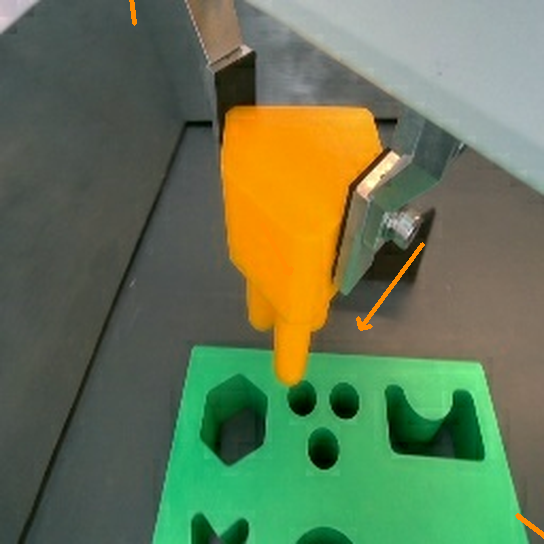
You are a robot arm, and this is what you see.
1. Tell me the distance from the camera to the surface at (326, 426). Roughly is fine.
9 inches
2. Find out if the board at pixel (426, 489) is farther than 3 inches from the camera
yes
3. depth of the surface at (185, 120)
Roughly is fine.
21 inches
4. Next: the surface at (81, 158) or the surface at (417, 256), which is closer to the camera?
the surface at (417, 256)
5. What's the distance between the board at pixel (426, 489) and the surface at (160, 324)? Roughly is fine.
11 inches
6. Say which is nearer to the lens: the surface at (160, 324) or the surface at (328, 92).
the surface at (160, 324)
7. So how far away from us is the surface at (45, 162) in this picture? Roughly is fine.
14 inches
